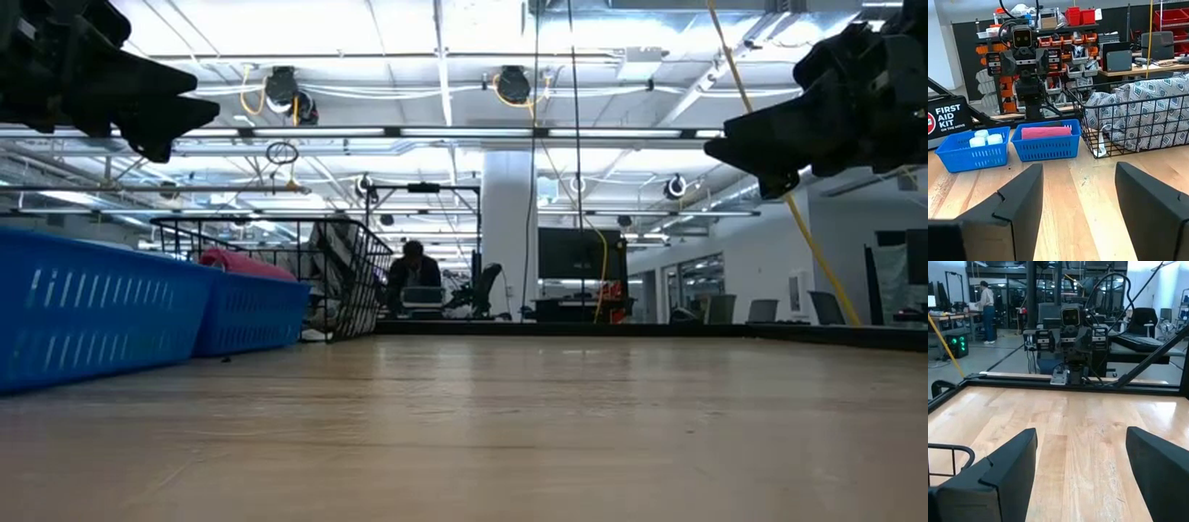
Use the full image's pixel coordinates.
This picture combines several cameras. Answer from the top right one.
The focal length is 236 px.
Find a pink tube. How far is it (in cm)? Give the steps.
Location: (1045, 132)
Endpoints: (1021, 133), (1070, 130)
Size in the image = √((1070 - 1021)² + (133 - 130)²) = 49 px
True size ≈ 10.4 cm
Depth = focal length × true size / size in the image = 236 × 10.4 / 49 = 50.1 cm
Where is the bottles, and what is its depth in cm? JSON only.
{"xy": [984, 139], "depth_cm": 51.8}
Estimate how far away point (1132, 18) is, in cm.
401.7
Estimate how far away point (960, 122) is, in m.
0.656
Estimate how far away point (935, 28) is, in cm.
424.9
